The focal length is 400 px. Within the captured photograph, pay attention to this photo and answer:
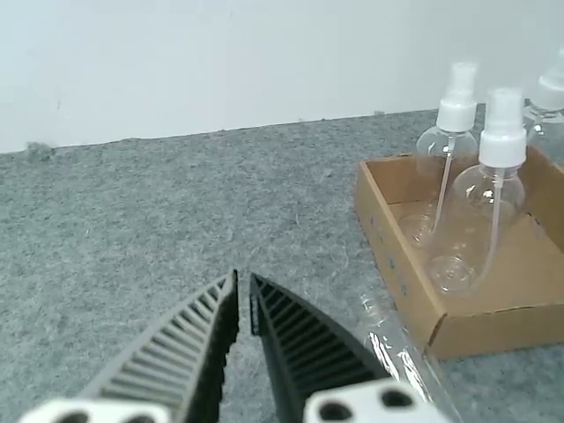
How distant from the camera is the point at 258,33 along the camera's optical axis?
52.6 cm

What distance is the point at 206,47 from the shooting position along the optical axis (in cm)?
53.0

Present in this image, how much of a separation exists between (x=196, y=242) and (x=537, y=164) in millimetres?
361

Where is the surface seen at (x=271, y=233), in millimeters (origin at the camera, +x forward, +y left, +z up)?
(424, 10, -20)

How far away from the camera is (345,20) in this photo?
52.3 cm

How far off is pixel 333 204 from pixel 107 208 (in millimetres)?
259

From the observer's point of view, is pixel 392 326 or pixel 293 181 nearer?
pixel 392 326

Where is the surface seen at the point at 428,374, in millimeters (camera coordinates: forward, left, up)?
(298, -110, -119)

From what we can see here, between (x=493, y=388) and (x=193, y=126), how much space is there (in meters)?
0.492

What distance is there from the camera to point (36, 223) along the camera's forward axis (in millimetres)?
444

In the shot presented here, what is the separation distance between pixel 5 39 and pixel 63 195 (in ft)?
0.691

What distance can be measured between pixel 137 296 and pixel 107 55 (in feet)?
1.098

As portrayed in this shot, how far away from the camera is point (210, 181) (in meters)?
0.487

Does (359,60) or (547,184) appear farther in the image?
(359,60)

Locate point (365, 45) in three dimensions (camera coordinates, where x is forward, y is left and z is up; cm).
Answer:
(54.4, -11.5, 23.0)

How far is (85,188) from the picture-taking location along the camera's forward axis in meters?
0.486

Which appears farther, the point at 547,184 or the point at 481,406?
the point at 547,184

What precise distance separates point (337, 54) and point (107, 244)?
386 millimetres

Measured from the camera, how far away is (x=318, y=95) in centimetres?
58.6

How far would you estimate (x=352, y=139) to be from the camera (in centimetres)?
54.1

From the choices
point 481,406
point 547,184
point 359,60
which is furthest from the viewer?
point 359,60

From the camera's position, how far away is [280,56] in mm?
545

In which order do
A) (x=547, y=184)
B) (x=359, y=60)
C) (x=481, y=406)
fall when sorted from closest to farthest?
(x=481, y=406) → (x=547, y=184) → (x=359, y=60)
